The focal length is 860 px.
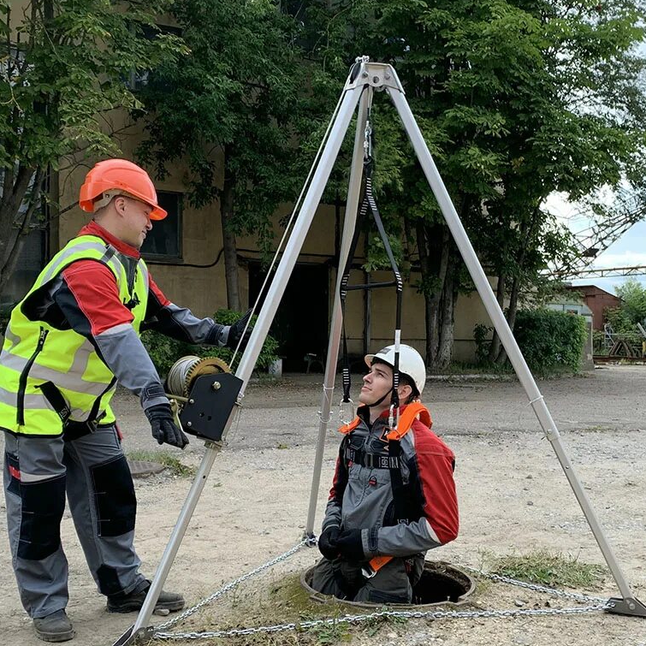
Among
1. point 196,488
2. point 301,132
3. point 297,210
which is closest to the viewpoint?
point 196,488

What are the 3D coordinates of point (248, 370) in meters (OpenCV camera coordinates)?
(-0.31, 0.20, 3.54)

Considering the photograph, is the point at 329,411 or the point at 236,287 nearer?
the point at 329,411

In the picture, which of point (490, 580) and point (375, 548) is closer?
point (375, 548)

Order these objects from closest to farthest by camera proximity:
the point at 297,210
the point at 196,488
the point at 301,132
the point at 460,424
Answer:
the point at 196,488, the point at 297,210, the point at 460,424, the point at 301,132

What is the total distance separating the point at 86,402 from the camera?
3733mm

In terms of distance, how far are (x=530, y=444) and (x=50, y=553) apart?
6.93 meters

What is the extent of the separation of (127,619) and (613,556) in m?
2.27

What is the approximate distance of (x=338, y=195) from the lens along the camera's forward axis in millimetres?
15035

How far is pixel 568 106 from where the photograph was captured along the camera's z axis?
59.6ft

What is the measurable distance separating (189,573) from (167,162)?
14033 millimetres

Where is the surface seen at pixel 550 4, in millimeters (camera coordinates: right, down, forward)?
(4600, -6441, 17853)

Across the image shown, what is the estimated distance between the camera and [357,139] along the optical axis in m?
4.12

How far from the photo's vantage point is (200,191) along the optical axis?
17244mm

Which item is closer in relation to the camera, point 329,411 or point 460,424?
point 329,411

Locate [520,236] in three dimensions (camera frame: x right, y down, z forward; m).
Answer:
(4.51, -1.97, 19.96)

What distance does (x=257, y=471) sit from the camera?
25.7ft

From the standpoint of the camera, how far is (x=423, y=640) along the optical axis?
359cm

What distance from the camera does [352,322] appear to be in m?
20.9

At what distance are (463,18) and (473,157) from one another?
271cm

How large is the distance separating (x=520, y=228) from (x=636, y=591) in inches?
639

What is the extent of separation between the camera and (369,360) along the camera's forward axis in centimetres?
412

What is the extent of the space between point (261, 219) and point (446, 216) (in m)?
13.0
